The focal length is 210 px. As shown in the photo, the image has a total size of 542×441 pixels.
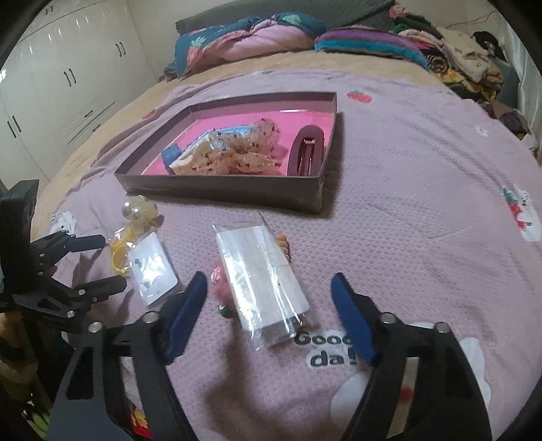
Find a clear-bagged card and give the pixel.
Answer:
[261,275]

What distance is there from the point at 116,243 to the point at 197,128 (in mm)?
263

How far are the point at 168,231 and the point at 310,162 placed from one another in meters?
0.161

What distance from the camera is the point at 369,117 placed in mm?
268

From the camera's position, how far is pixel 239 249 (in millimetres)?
131

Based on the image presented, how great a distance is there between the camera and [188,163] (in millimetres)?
226

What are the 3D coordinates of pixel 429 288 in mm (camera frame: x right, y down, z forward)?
(118, 49, 115)

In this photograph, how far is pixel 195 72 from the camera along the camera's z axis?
3.449ft

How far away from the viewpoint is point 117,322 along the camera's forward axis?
0.143 m

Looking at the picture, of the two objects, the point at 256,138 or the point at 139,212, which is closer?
the point at 139,212

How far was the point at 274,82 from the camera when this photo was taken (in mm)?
443

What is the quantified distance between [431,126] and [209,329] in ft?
1.302

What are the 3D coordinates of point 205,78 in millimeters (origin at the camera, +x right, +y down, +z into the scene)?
(-310, -692, 793)

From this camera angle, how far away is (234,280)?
0.118 m

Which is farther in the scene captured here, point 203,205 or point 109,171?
point 109,171

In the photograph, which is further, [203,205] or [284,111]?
[284,111]

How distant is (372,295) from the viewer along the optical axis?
0.126 metres

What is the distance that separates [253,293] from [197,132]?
0.333 meters
